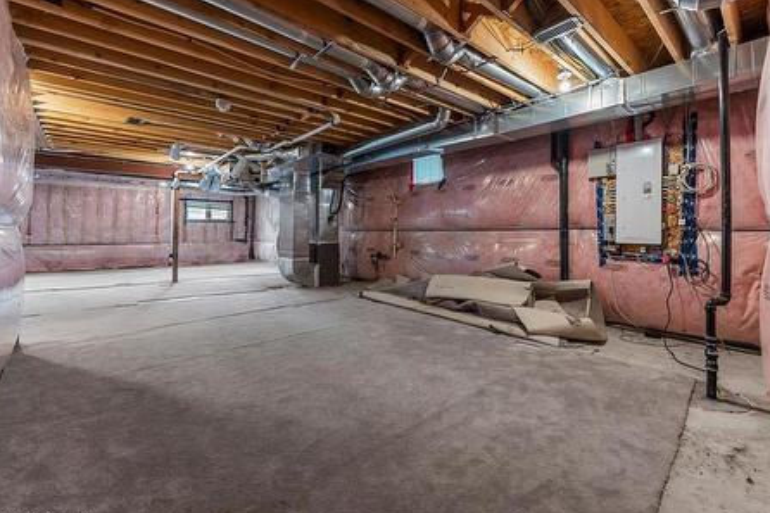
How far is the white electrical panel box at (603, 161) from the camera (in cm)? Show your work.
Edge pixels: (602, 148), (601, 178)
Actual size ≈ 29.0 cm
Size in pixels = √((602 - 601)² + (178 - 148)²) = 30 px
Focal length ≈ 370 px
Depth = focal length × actual size / size in pixels = 370 × 29.0 / 30 = 357.7 cm
